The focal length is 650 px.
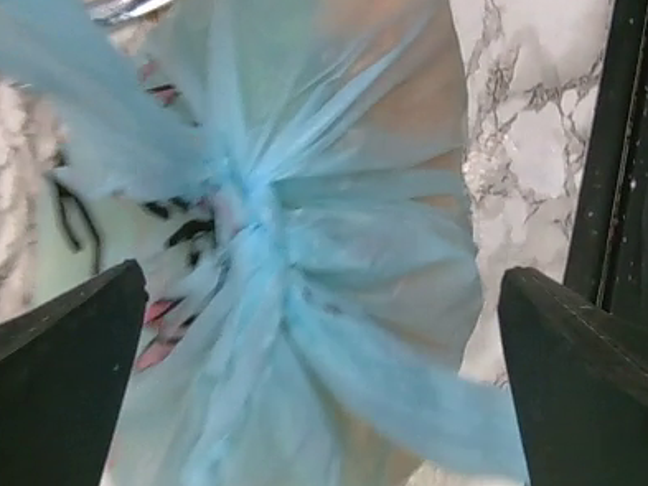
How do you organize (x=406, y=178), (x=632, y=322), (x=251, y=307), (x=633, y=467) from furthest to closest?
(x=632, y=322) > (x=406, y=178) > (x=251, y=307) > (x=633, y=467)

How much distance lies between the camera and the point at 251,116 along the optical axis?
0.645 ft

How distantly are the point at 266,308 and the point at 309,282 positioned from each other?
0.054 feet

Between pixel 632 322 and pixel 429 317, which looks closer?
pixel 429 317

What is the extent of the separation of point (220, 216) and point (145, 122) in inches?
1.55

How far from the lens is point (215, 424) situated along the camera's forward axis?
193 mm

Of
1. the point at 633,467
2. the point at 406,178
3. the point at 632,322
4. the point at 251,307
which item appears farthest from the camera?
the point at 632,322

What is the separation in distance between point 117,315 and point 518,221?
28.9 cm

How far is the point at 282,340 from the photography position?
0.191 metres

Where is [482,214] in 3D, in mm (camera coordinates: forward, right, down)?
(374, 93, -17)

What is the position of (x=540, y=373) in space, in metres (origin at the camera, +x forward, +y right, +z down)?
(0.118, 0.039, 0.024)

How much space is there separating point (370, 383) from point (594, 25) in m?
0.314

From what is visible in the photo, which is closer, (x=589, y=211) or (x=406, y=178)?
(x=406, y=178)

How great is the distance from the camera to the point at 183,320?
0.200 m

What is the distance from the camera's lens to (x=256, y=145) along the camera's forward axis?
0.194m

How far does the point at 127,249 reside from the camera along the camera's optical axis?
0.222 m

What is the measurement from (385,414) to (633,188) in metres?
0.275

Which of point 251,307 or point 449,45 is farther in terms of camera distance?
point 449,45

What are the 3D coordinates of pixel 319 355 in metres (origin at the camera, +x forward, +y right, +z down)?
(0.189, -0.001, 0.032)

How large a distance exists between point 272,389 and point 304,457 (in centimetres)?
2.5

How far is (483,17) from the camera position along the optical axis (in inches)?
15.23

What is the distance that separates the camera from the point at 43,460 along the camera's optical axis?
10.3 cm

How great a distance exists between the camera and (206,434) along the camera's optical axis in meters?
0.197
